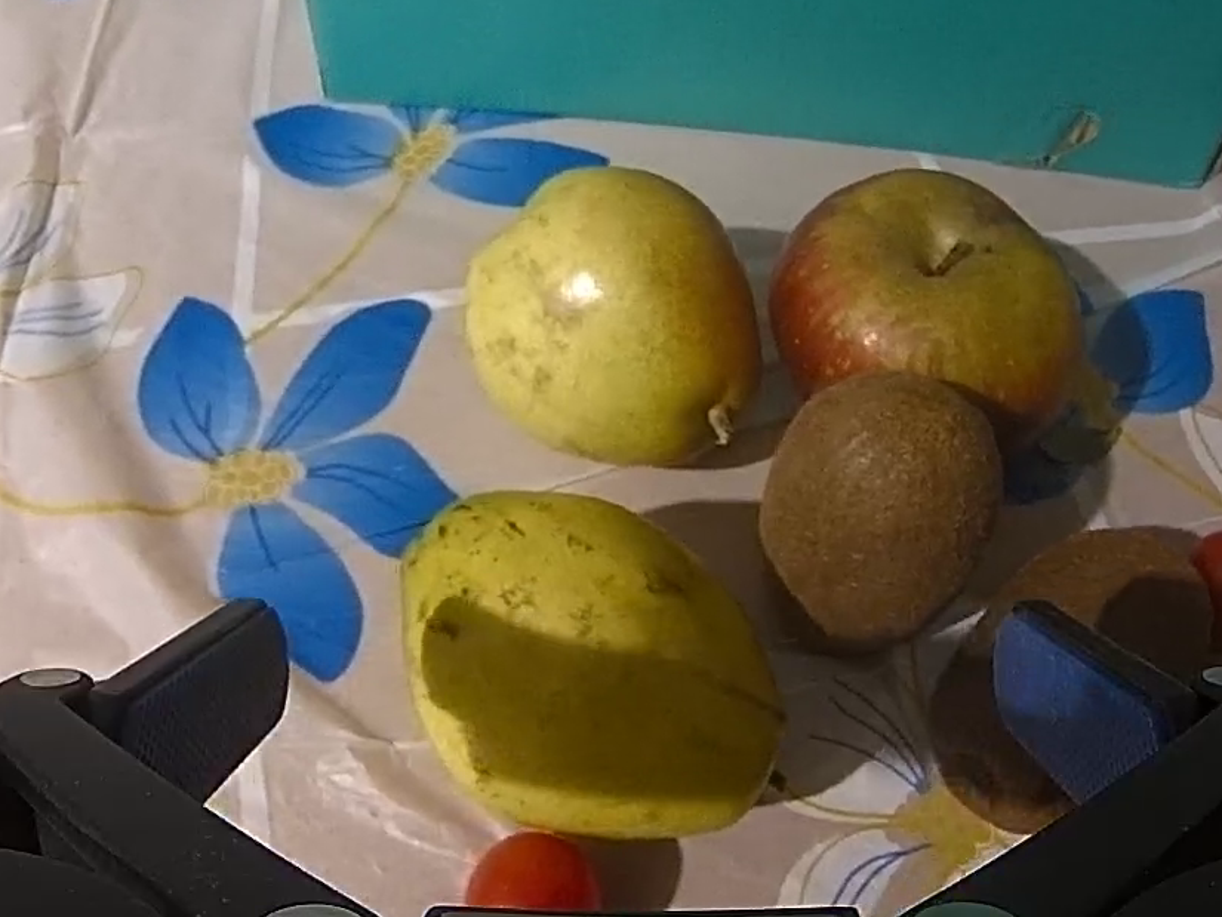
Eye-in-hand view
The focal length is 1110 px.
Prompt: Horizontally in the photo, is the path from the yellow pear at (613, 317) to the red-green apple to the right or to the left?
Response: right

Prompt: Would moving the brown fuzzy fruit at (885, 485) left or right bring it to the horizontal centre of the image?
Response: left

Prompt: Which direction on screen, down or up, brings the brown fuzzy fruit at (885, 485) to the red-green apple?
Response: up

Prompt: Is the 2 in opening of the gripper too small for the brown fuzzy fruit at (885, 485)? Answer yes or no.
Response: No.

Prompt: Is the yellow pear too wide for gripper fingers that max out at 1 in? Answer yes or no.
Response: Yes.

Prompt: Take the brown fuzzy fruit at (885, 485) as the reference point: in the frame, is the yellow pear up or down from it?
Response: up

